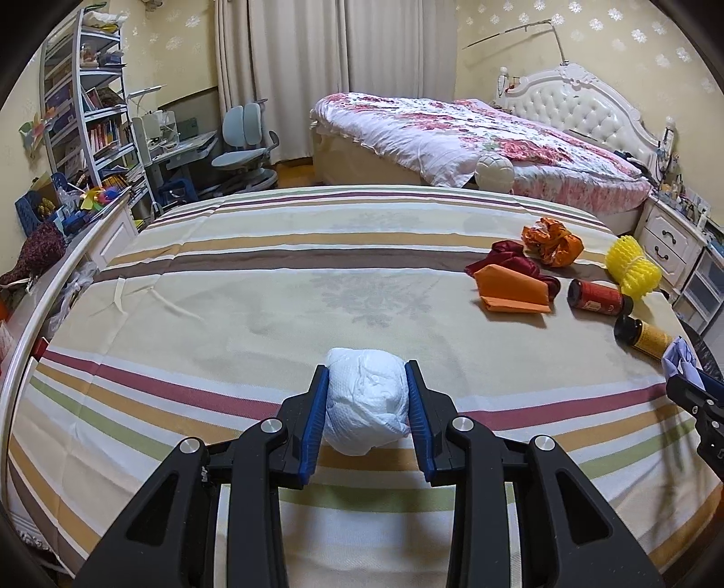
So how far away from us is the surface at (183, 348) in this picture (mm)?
167 millimeters.
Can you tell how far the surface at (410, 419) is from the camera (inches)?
3.7 inches.
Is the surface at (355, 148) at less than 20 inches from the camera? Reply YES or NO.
NO.
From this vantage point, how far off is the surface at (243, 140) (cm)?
186.6 centimeters.
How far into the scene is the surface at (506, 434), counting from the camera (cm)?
12.1 centimeters.
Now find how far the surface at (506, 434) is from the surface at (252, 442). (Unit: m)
0.123 meters.
